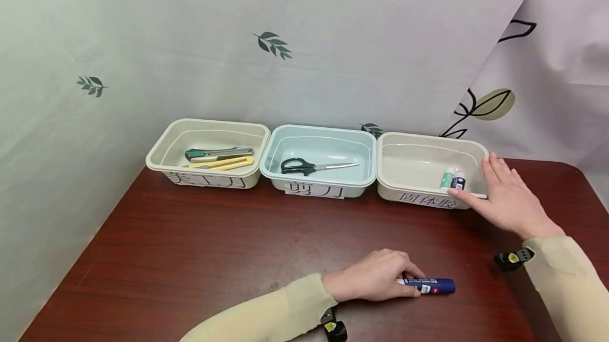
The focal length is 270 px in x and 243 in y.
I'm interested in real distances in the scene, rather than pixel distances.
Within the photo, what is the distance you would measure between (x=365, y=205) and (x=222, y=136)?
1.237 feet

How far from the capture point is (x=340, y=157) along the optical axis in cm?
61.4

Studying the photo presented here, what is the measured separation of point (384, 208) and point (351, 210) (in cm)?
6.8

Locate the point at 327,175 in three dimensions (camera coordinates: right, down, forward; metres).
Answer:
(0.049, 0.012, 0.578)

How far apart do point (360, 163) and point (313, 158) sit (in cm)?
11.1

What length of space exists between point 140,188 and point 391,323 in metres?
0.571

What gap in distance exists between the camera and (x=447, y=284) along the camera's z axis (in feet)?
1.335

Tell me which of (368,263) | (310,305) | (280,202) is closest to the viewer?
(310,305)

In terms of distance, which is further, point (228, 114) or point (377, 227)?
point (228, 114)

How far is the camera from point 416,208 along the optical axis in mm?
529

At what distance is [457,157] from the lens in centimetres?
56.7

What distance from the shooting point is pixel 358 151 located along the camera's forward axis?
607 mm

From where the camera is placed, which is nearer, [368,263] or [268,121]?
[368,263]

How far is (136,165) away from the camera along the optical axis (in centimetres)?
61.1

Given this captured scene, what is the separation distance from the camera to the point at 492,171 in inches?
18.70

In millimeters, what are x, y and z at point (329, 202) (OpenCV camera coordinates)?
(54, 72, 559)

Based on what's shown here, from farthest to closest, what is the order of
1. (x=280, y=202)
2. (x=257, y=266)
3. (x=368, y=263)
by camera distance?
(x=280, y=202) > (x=257, y=266) > (x=368, y=263)

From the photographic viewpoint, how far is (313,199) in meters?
0.564

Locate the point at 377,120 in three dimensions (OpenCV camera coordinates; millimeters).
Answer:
(161, -123, 586)

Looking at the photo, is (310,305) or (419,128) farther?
(419,128)

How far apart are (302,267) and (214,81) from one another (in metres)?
0.439

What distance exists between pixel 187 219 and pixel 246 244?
5.34 inches

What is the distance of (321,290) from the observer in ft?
1.136
